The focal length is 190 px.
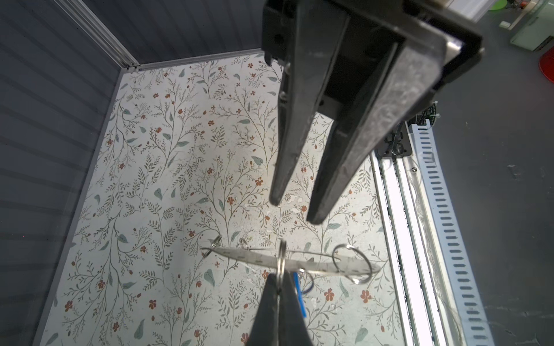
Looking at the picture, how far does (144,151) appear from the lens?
51.7cm

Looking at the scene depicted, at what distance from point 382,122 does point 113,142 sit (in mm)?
682

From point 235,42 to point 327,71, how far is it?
661 millimetres

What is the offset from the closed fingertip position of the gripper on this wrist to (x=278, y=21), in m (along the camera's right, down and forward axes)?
(0.001, -0.126, 0.009)

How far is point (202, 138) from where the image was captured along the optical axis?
0.50 m

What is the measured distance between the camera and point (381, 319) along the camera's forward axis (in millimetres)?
333

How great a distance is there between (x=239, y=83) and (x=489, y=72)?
60.4cm

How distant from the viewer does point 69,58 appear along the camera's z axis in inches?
20.23

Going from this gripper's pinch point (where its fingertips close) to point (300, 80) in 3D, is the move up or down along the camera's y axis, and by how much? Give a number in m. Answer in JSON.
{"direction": "up", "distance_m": 0.086}

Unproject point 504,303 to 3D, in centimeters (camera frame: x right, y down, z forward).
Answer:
(37.1, 19.9, 31.7)

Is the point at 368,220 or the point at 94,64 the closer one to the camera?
the point at 368,220

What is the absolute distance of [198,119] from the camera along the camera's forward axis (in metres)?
0.53

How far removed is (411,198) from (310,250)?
0.22 meters

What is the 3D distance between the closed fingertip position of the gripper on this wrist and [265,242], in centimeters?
31.9

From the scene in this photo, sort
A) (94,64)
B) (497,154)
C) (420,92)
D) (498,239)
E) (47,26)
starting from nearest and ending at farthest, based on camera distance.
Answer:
(420,92) → (498,239) → (497,154) → (47,26) → (94,64)

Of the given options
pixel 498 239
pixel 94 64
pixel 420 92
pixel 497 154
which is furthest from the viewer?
pixel 94 64

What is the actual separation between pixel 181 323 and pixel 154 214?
22.2 cm

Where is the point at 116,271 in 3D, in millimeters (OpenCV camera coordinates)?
(-350, 201, 423)

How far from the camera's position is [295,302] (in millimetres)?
74

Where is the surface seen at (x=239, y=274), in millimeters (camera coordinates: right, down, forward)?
(-74, 190, 387)

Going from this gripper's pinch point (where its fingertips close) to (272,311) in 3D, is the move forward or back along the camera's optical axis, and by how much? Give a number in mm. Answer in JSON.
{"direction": "back", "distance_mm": 24}

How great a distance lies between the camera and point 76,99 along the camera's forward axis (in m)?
0.53

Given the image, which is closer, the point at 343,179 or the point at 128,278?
the point at 343,179

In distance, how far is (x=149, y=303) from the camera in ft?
1.29

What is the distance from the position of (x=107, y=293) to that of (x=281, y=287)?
52.6 cm

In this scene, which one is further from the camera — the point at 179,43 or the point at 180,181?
the point at 179,43

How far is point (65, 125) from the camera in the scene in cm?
49.8
